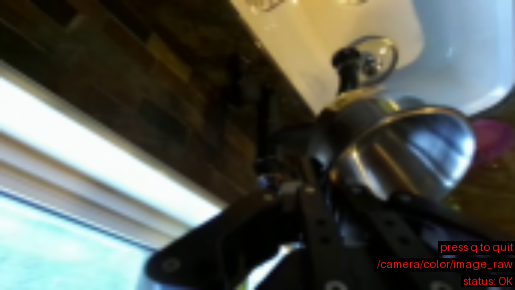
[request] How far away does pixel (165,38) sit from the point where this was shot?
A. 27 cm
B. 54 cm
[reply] B
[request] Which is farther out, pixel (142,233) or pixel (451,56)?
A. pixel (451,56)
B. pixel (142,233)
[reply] A
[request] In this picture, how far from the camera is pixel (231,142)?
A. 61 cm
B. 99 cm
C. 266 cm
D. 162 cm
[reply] A
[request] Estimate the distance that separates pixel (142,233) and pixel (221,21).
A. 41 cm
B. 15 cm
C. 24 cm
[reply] A
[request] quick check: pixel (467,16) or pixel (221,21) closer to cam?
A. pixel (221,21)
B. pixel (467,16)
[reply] A
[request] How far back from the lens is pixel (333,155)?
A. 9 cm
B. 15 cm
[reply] B
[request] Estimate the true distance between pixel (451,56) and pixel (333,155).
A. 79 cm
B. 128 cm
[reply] A
